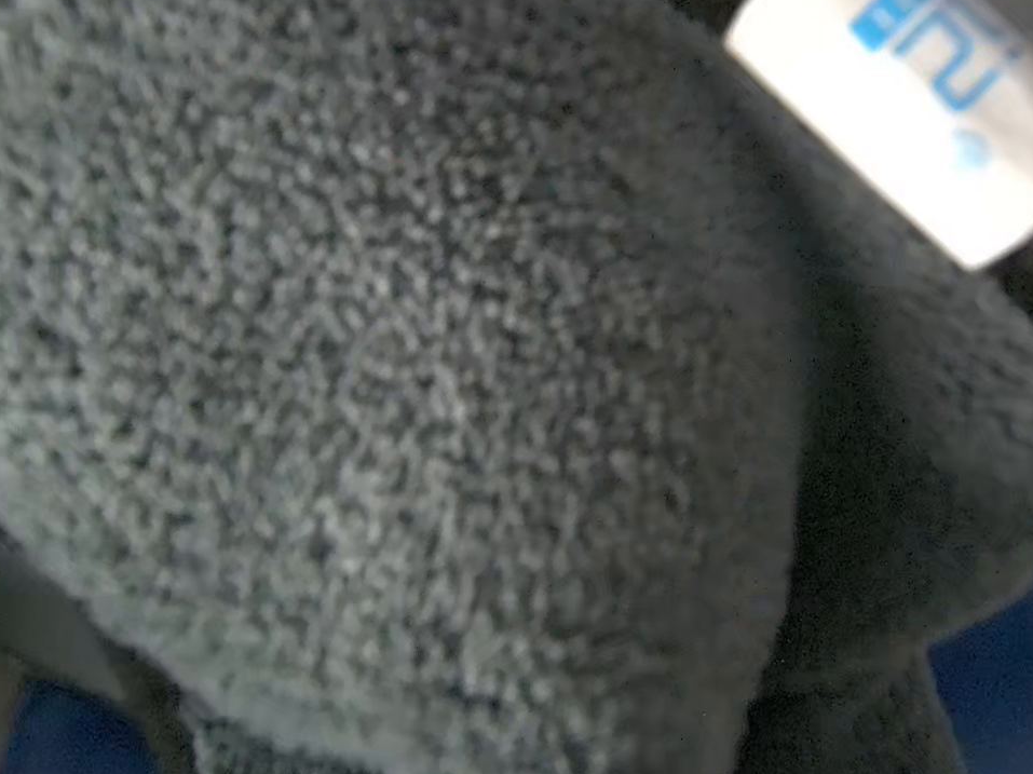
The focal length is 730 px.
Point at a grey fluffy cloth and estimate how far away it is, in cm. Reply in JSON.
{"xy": [470, 258], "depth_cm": 5.3}
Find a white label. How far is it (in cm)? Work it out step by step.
Location: (866, 37)
Edge pixels: (848, 163), (992, 10)
Size in pixels = √((992 - 848)² + (163 - 10)²) = 210 px
Actual size ≈ 1.5 cm
Distance = focal length · actual size / size in pixels = 730 · 1.5 / 210 = 5.2 cm
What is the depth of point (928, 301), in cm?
5.8
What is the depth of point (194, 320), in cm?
5.4
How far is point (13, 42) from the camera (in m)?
0.053
